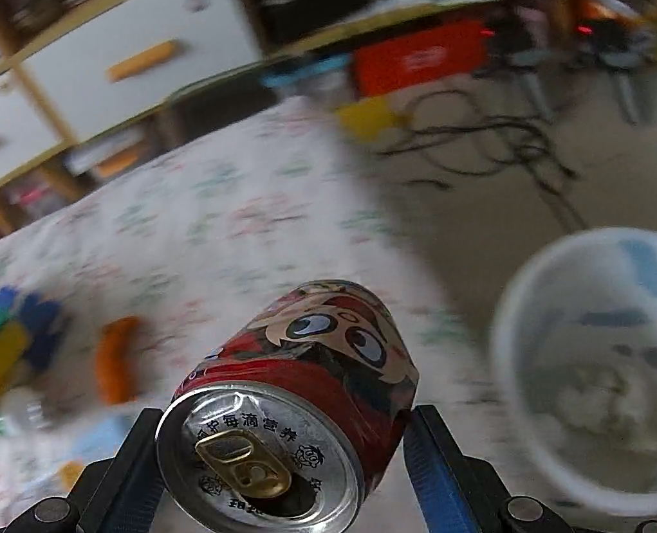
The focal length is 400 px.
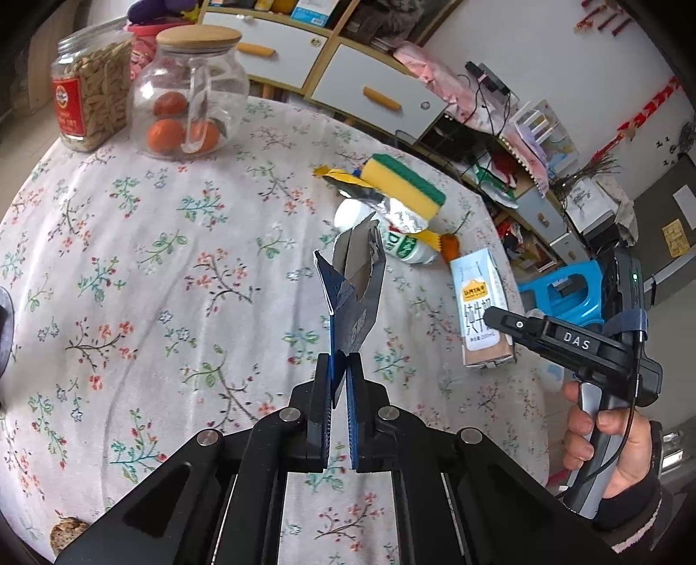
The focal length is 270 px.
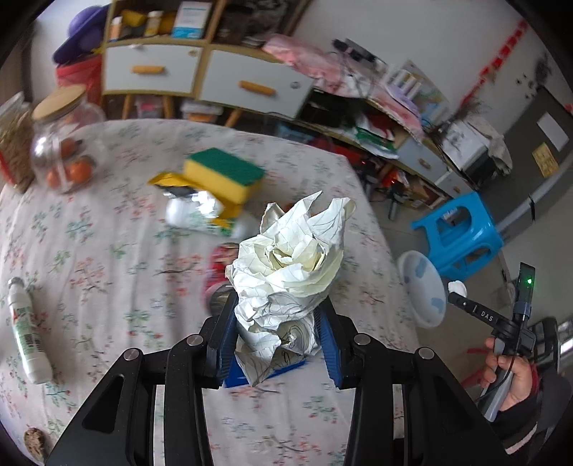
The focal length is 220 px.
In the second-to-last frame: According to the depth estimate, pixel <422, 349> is 0.255 m from the camera.
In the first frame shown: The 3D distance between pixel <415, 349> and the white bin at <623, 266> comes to 0.180 m.
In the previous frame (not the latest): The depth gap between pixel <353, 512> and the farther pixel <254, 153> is 0.106 m.
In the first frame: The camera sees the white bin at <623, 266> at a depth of 0.287 m.
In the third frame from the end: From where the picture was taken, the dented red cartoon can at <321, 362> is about 0.096 m away.
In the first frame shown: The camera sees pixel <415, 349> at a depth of 0.267 m.
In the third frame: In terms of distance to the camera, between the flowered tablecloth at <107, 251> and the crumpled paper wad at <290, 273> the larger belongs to the flowered tablecloth.
